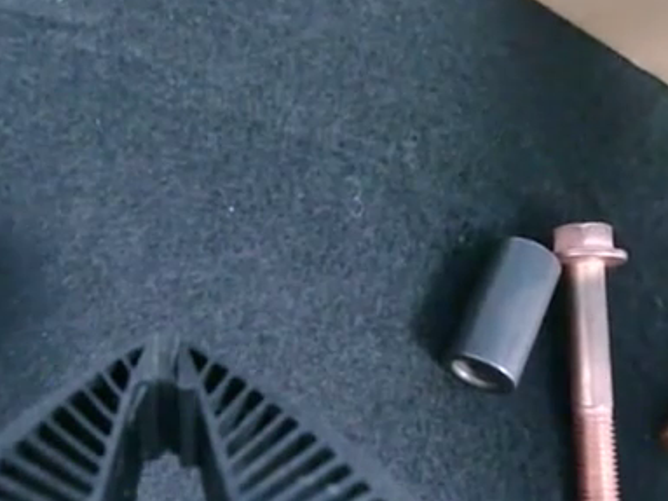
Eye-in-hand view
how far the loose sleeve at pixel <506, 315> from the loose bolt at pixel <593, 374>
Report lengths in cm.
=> 2.7
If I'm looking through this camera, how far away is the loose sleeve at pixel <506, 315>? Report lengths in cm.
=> 18.4
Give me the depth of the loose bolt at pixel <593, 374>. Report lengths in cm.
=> 19.2
